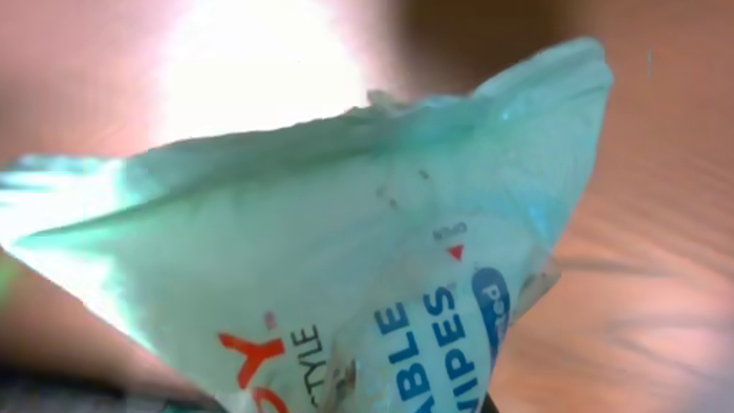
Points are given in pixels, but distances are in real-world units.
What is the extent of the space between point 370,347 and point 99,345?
0.221 meters

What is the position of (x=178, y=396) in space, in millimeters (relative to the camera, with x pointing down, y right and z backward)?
(117, -115, -271)

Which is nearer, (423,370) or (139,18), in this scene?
(423,370)

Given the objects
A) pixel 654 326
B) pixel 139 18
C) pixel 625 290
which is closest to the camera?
pixel 139 18

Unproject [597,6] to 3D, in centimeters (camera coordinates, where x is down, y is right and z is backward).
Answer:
(-5.8, 6.7, -12.6)

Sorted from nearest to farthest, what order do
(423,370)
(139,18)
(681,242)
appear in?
1. (423,370)
2. (139,18)
3. (681,242)

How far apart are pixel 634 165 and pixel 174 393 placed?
27.4 centimetres

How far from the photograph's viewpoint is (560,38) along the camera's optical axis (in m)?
0.132

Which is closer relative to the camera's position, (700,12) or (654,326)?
(700,12)

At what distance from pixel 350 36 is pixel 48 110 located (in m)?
0.100

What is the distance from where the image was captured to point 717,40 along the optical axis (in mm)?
132

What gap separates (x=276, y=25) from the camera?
12.8 centimetres

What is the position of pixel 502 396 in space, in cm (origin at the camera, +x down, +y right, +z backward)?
(12.4, 8.9, -28.1)

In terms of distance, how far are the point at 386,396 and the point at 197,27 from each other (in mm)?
114

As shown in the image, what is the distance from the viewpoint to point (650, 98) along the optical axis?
0.475 ft

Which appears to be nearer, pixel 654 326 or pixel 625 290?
pixel 625 290

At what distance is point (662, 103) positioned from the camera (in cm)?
14.6

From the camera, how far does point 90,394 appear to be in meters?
0.269

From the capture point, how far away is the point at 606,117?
5.87 inches

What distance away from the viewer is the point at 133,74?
137 mm

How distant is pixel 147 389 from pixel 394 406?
255 millimetres

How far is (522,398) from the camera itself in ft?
0.934

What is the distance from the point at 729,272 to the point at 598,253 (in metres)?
0.072
